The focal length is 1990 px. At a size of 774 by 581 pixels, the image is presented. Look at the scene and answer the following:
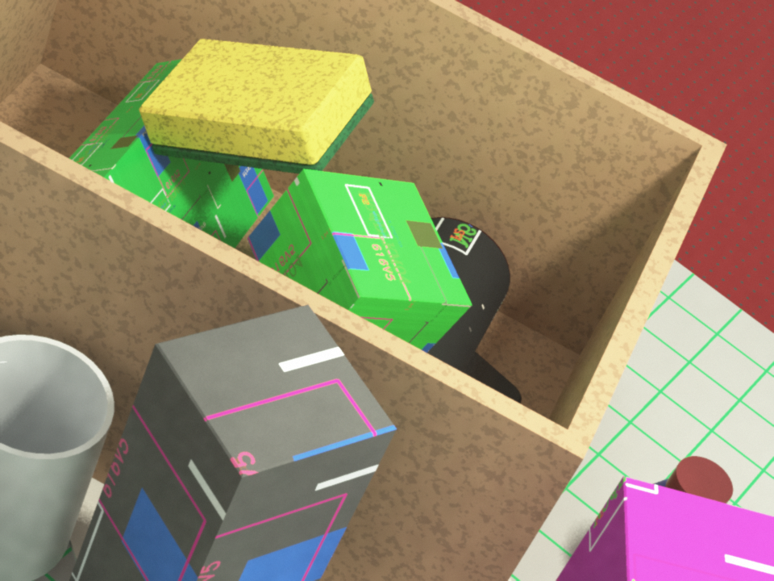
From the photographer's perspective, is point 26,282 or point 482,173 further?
point 482,173

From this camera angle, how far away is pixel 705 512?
81.2cm

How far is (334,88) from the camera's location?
975mm

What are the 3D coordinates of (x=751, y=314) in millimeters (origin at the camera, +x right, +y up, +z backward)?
(467, -31, -2553)

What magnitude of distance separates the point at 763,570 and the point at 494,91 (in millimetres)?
352

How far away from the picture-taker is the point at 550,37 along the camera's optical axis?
283.4 centimetres

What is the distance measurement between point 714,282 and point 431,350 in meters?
1.612

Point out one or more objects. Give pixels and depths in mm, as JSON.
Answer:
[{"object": "box", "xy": [364, 252], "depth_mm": 943}]

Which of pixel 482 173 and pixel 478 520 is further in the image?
pixel 482 173

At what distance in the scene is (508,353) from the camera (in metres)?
1.124

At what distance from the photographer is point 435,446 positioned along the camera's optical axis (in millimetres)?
874

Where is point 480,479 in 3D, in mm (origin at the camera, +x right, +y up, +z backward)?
(41, -83, -876)

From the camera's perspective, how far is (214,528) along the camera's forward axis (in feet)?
2.532

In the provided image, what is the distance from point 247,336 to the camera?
0.797 metres

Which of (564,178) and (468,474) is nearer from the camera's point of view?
(468,474)

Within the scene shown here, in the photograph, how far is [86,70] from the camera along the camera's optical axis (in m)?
1.156

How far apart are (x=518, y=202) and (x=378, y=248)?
0.166 meters

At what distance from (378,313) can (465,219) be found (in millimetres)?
190
